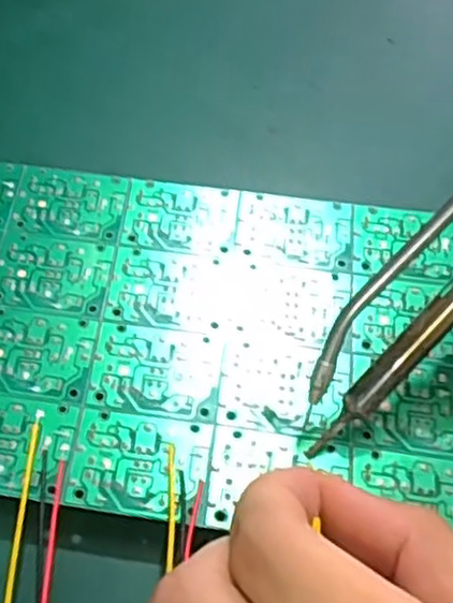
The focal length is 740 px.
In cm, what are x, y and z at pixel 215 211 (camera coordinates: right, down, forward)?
(-0.4, -2.8, 22.9)

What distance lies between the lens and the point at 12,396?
0.637 feet

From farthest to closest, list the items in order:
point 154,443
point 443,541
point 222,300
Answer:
point 222,300 → point 154,443 → point 443,541

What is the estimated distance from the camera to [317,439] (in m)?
0.196

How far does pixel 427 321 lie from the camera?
18.3 centimetres

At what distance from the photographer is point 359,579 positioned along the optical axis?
131 millimetres

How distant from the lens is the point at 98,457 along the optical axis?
0.619ft

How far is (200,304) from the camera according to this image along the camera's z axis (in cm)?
21.3

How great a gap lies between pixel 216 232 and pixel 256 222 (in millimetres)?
13

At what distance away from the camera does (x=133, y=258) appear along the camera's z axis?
0.219 m

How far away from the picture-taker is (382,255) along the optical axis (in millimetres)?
225

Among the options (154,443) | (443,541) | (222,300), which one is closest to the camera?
(443,541)

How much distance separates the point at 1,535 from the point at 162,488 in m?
0.045

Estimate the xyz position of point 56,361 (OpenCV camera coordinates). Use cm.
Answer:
(-4.7, 1.6, 20.0)

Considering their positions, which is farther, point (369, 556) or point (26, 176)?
point (26, 176)

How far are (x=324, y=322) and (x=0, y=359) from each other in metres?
0.091

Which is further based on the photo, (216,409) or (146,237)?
(146,237)

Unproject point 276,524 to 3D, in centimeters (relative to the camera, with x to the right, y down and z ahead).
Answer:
(0.9, 4.1, 14.3)

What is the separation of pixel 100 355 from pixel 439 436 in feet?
0.299

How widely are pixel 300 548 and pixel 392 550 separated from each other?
0.035m

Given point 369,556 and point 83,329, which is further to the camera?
point 83,329

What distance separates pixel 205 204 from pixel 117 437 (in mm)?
78

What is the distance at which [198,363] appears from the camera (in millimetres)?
204
